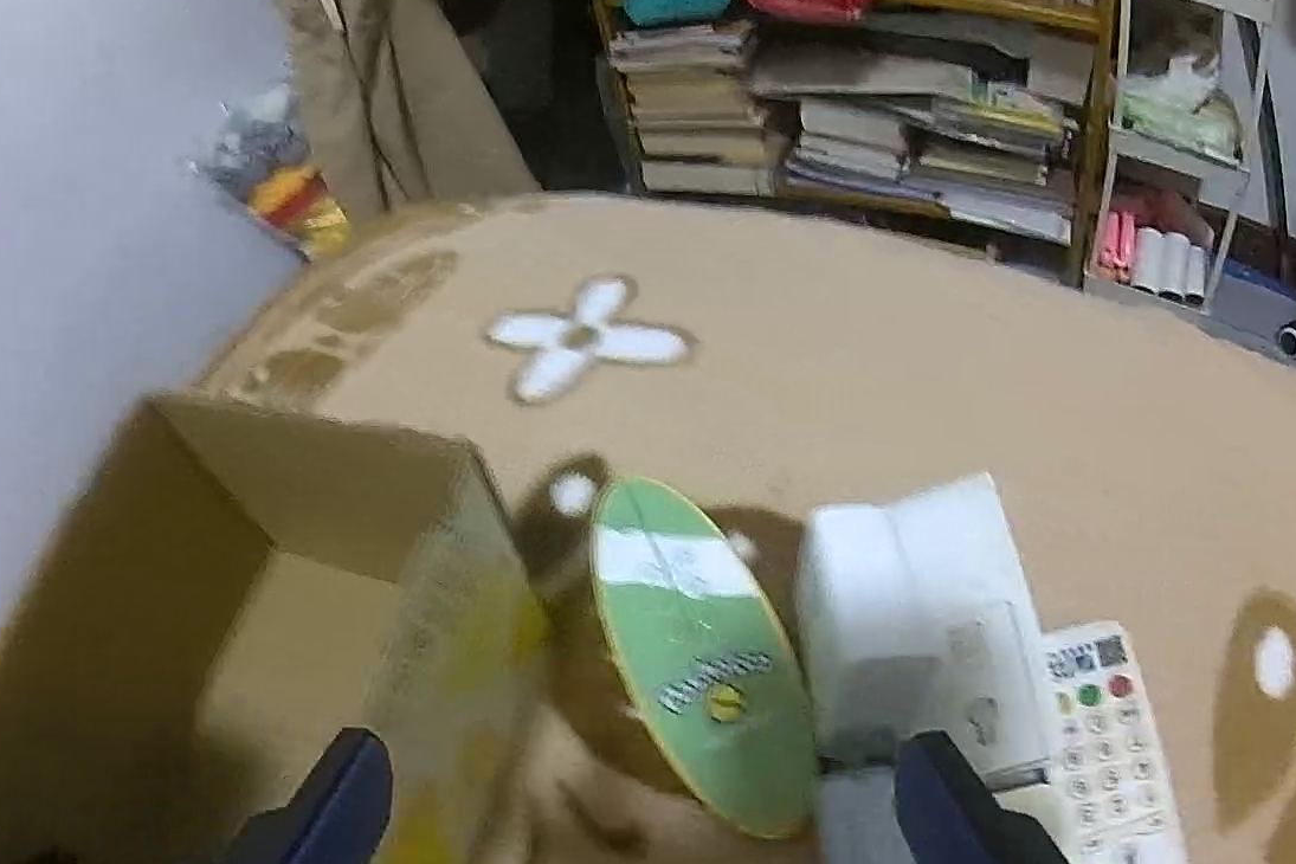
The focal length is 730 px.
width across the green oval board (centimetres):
5.7
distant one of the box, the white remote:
box
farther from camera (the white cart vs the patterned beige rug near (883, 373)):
white cart
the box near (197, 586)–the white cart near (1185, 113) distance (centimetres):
103.4
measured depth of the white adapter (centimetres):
19.7
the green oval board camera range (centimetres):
23.9
